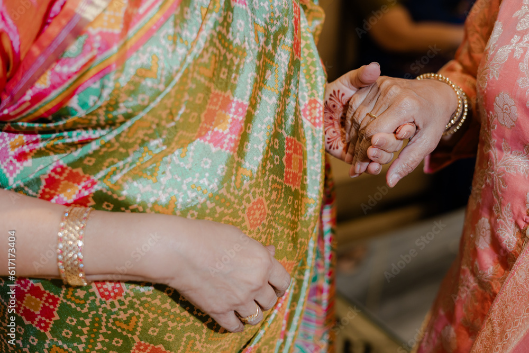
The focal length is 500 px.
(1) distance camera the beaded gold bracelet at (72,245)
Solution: 399 mm.
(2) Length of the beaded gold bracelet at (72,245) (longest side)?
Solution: 62 mm.
